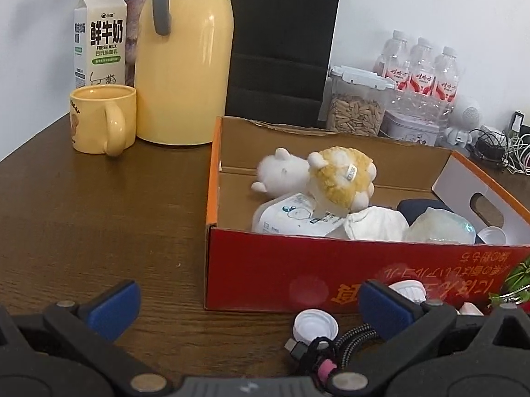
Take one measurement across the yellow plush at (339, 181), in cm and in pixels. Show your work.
Physical size: about 5.6 cm
Endpoints: (308, 182), (373, 180)
Apparent size = sqrt((373 - 308)^2 + (182 - 180)^2) = 65 px
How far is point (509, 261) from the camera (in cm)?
22.7
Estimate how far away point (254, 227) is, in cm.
28.2
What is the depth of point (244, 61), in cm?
56.3
